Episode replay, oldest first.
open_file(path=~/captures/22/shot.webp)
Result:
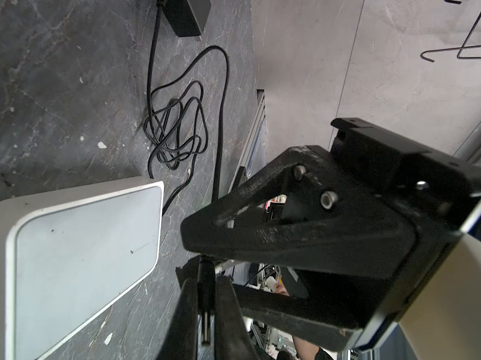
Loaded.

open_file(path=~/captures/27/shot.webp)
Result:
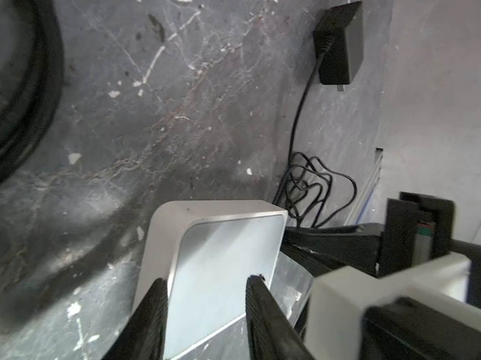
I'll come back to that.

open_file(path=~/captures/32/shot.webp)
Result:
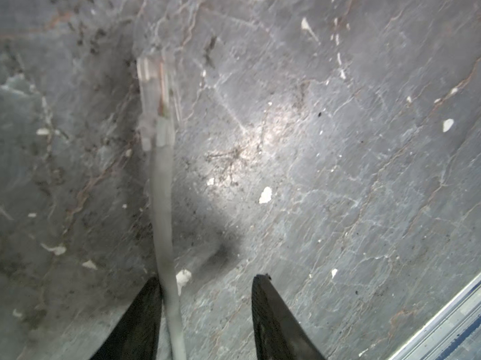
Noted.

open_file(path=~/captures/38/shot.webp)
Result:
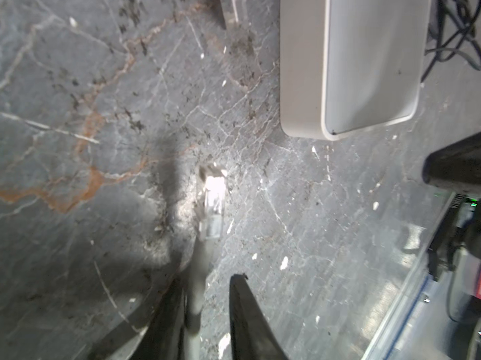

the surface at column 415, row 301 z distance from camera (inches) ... 14
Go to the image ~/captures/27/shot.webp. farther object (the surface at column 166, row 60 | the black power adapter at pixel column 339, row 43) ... black power adapter at pixel column 339, row 43
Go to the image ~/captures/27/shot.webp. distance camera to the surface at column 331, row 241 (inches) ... 7
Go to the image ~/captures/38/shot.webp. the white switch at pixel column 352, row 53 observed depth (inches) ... 4
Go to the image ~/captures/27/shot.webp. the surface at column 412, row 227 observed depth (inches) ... 6
